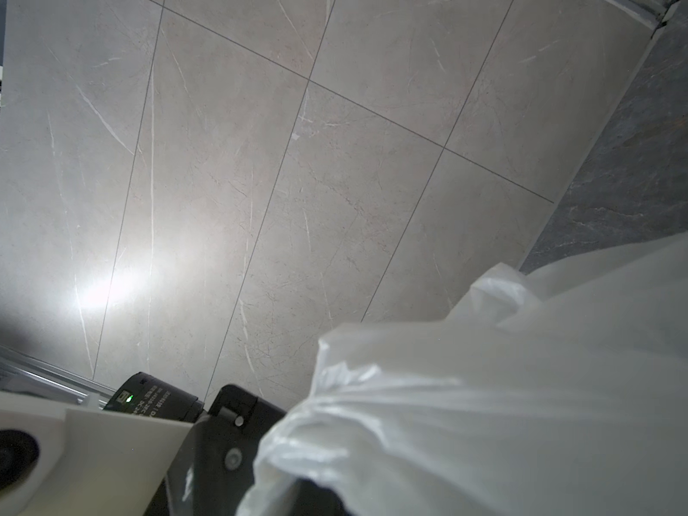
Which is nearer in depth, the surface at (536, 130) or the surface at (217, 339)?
That's the surface at (536, 130).

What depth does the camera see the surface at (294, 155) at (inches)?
Depth: 19.9 inches.

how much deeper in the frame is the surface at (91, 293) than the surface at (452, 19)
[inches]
by 5.7 inches

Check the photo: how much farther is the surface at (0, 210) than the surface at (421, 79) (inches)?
I'd say 3.4 inches.

